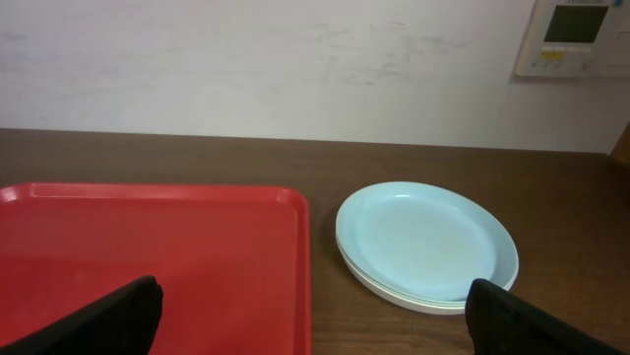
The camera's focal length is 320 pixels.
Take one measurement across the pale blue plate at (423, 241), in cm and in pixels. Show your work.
True span ≈ 18.2 cm
Opposite edges: (337, 221), (518, 266)
Span in pixels = √((518 − 337)² + (266 − 221)²) = 187 px
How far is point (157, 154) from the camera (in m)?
0.554
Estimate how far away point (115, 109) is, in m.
0.606
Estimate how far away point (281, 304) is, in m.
0.290
